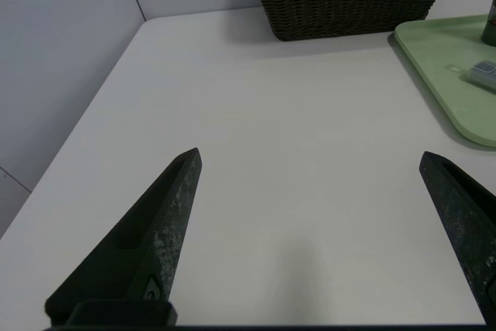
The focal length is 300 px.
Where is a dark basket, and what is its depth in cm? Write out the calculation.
Position in the image: (302, 19)
Edge pixels: (268, 20), (413, 20)
Size in the image = 413 - 268 = 145 px
Real size ~ 21.9 cm
Distance = focal length * real size / size in the image = 300 * 21.9 / 145 = 45.3 cm
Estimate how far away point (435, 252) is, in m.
0.21
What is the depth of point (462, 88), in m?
0.34
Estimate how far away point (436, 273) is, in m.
0.20
